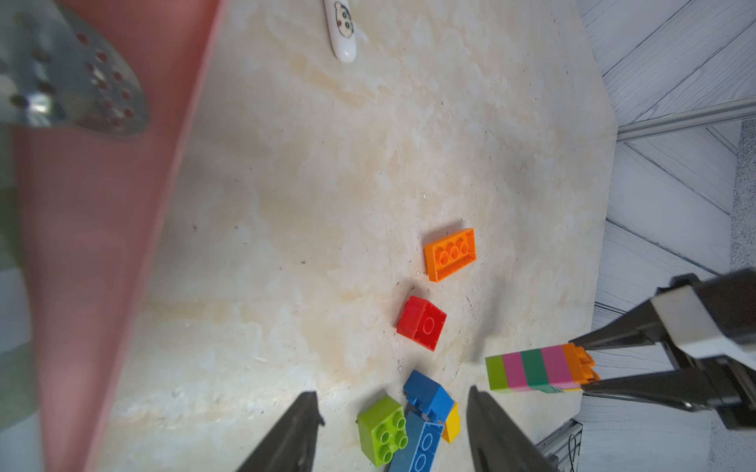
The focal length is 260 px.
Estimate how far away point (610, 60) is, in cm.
53.9
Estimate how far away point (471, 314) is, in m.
0.294
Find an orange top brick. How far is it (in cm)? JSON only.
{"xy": [450, 253], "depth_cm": 24.3}
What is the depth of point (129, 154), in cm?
11.1
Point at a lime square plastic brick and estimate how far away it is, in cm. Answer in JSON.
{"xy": [382, 421], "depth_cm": 19.5}
